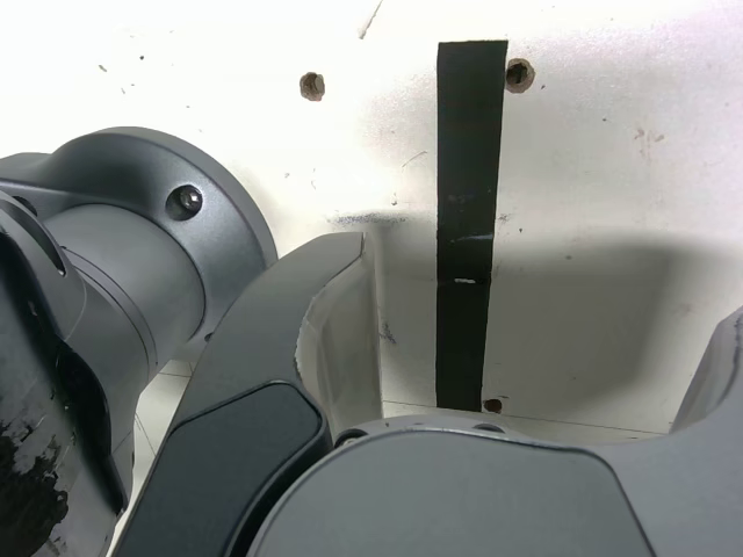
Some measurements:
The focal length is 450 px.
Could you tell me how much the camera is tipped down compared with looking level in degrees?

about 57°

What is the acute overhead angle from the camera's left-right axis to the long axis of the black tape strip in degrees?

about 86°

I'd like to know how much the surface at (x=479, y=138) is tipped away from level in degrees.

about 0°

